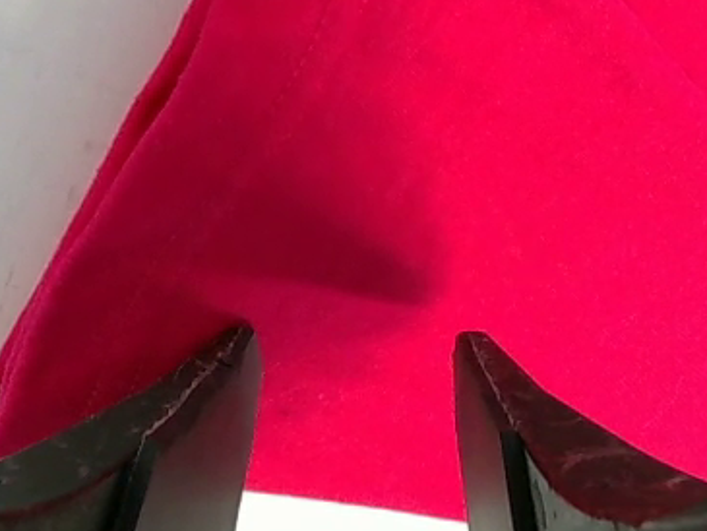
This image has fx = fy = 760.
How far is the spot at [531, 365] from where the picture was taken (m)? I'd say 0.187 m.
How far is the spot at [291, 64] from where the picture was taken (m)? I'd say 0.121 m.
How far is the spot at [8, 119] from where the picture was taken (m)? I'd say 0.112 m.
How far is the spot at [276, 134] from where the picture was taken (m)? I'd say 0.127 m.
How far is the spot at [16, 411] from where the picture was taken (m)? I'd say 0.132 m.
